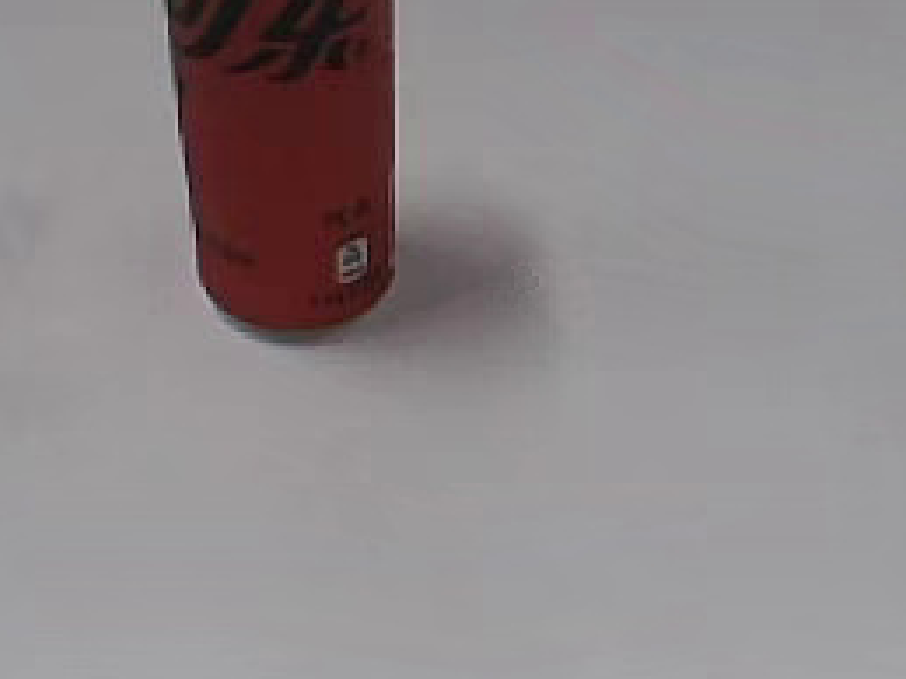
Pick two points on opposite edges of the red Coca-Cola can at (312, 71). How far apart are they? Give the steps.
Actual span ≈ 5.4 cm
Opposite edges: (172, 75), (392, 69)
Span in the image = √((392 - 172)² + (75 - 69)²) = 220 px
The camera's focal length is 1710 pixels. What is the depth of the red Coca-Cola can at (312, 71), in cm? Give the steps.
Depth = focal length · actual span / span in the image = 1710 · 5.4 / 220 = 42.0 cm
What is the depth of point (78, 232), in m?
0.496
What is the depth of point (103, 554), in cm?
42.0
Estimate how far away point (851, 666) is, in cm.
41.1
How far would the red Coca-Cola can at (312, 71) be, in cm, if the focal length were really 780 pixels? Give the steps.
Depth = focal length · actual span / span in the image = 780 · 5.4 / 220 = 19.1 cm
